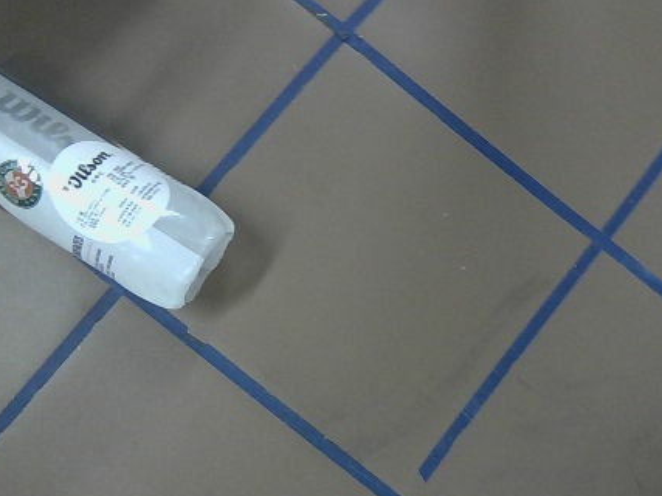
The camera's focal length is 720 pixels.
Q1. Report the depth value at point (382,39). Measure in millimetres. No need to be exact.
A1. 529

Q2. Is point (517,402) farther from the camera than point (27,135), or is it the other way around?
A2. point (517,402)

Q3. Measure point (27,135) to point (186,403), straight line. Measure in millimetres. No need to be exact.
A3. 198

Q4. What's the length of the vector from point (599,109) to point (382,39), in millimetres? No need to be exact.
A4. 169

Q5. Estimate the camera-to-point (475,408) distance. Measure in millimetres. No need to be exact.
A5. 499

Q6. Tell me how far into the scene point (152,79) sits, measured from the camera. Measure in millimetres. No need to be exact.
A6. 515

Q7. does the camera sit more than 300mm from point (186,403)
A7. yes

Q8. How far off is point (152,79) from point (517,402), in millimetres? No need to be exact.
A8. 343

